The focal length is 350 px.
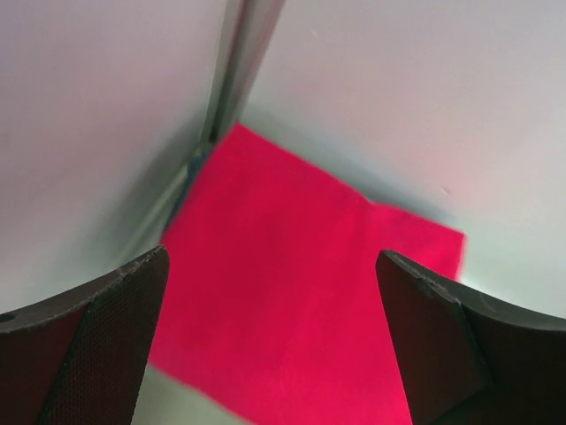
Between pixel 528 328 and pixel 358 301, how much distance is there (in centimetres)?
23.1

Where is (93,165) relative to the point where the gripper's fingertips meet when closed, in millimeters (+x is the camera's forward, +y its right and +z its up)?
(24, -92, 43)

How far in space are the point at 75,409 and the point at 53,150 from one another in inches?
3.90

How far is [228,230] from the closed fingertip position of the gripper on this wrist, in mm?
137

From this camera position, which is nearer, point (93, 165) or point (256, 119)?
point (93, 165)

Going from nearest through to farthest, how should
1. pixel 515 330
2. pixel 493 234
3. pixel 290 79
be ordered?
pixel 515 330 < pixel 290 79 < pixel 493 234

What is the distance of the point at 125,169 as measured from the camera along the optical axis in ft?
0.70

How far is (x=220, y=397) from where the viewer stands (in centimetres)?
24.4

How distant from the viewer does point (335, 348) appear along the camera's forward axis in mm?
268

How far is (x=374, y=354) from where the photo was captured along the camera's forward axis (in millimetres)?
276

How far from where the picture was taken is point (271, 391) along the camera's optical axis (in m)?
0.25

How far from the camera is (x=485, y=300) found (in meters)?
0.09

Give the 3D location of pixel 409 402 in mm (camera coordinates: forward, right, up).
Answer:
(118, 43, -65)

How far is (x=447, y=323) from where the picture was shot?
9.2 centimetres

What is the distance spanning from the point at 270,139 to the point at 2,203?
267mm

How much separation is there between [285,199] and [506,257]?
228 mm

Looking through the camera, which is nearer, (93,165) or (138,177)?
(93,165)

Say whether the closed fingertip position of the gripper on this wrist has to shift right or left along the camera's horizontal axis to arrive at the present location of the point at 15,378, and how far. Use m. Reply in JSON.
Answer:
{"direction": "left", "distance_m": 0.045}

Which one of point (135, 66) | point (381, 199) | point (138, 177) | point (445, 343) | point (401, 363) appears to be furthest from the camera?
point (381, 199)

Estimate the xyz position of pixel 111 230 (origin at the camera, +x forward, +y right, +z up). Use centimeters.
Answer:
(25.6, -12.8, -1.2)

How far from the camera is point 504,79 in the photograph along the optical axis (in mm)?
200

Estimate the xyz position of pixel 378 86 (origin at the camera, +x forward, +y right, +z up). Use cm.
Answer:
(24.7, 6.7, 9.1)

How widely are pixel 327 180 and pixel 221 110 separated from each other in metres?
0.12

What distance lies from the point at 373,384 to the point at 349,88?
0.23 metres

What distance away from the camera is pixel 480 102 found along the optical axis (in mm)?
219

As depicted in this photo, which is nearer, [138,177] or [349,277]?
[138,177]

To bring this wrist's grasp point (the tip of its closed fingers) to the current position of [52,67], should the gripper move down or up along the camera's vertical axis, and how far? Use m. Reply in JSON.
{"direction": "up", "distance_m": 0.065}
